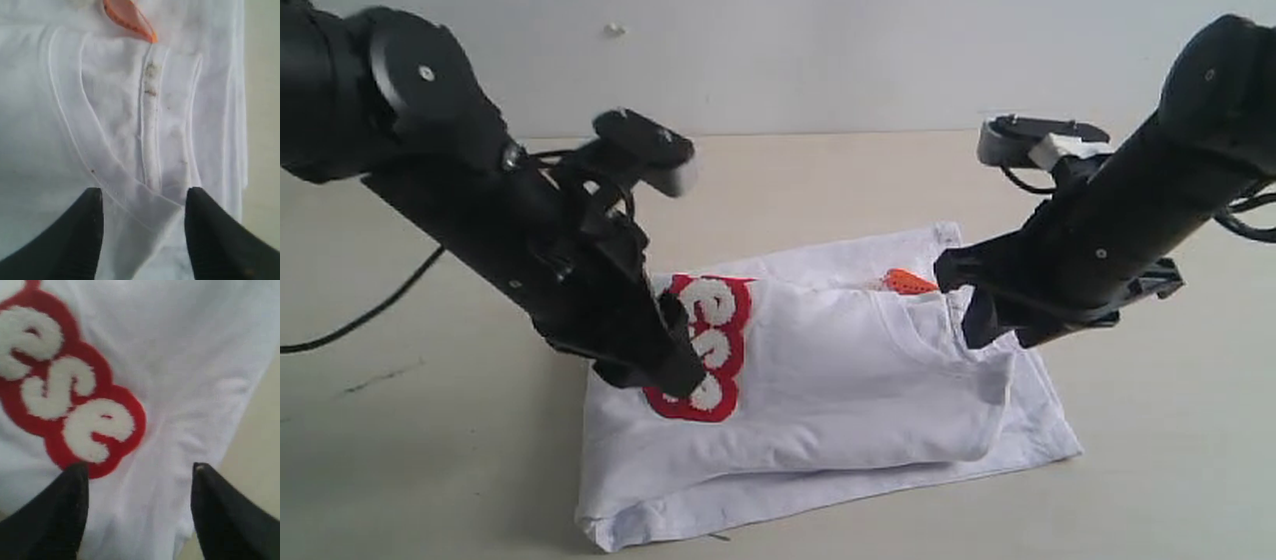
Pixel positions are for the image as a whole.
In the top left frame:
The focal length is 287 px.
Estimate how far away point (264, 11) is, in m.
0.169
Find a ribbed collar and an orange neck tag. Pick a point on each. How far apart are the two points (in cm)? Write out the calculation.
Ribbed collar: at (149, 116), depth ≈ 18.0 cm
Orange neck tag: at (127, 17), depth ≈ 18.9 cm
Difference across the image ≈ 6.7 cm
Depth difference = 18.9 - 18.0 = 0.9 cm
Straight-line distance = sqrt(difference across the image^2 + depth difference^2) = sqrt(6.7^2 + 0.9^2) = 6.8 cm
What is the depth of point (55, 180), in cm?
19.5
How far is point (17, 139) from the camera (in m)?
0.198
